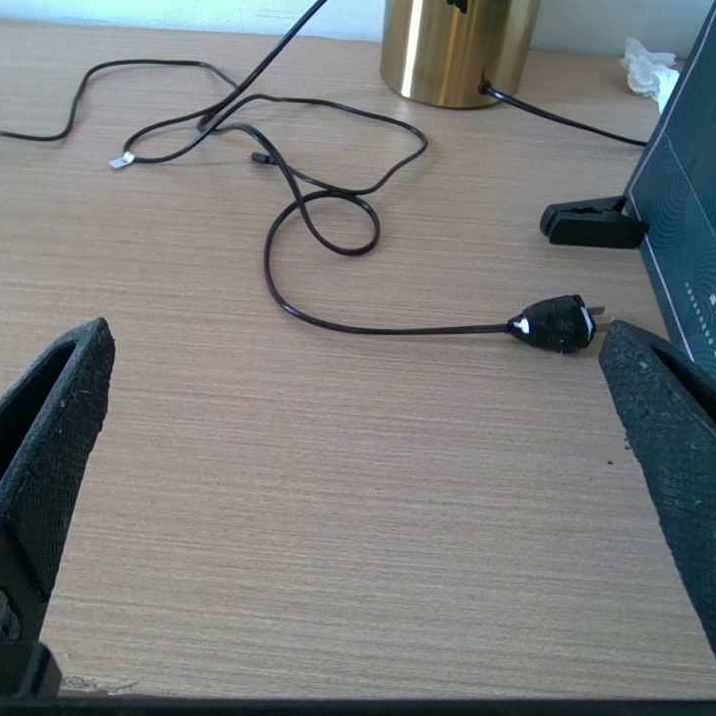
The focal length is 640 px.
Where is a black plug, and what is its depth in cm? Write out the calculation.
Position in the image: (555, 326)
Endpoints: (544, 349), (562, 296)
Size in pixels = sqrt((562 - 544)^2 + (349 - 296)^2) = 56 px
Actual size: about 3.1 cm
Depth = focal length * actual size / size in pixels = 640 * 3.1 / 56 = 35.4 cm
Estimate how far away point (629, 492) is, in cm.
29.1
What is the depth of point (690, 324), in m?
0.346
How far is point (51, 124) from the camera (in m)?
0.483
